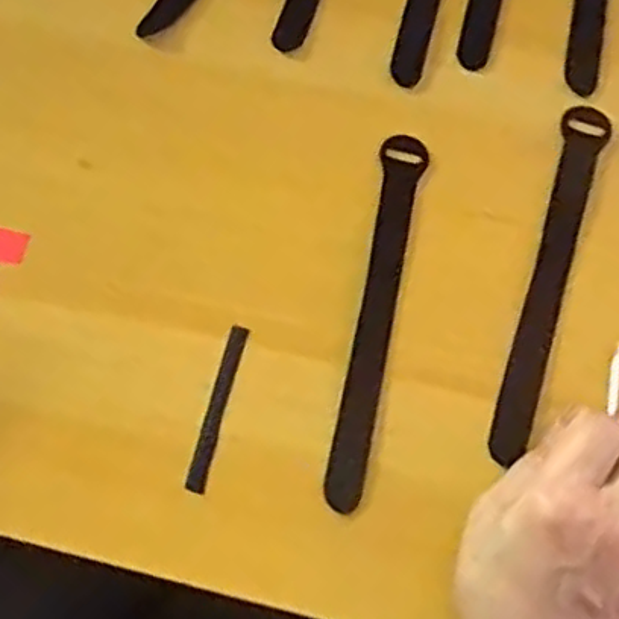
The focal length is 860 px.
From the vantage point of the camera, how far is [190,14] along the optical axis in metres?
0.491

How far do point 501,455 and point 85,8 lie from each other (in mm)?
336

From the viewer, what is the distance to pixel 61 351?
451 millimetres

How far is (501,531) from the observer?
39.7 cm

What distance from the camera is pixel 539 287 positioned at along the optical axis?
1.527ft

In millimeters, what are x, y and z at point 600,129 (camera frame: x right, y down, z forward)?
(159, -100, 483)

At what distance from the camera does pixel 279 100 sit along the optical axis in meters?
0.478

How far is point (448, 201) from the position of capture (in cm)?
47.1

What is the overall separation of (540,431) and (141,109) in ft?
0.892

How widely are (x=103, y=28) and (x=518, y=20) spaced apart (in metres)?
0.244

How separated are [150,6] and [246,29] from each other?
0.196 ft

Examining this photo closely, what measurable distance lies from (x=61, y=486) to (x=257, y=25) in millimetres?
277

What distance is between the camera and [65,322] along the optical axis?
45.5 cm

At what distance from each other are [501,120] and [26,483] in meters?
0.321

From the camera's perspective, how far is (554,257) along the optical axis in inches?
18.41

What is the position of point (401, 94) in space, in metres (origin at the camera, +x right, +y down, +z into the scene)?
(0.052, -0.122, 0.482)

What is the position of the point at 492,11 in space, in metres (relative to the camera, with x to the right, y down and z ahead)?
(0.107, -0.175, 0.498)

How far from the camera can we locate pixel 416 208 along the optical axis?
1.538 ft
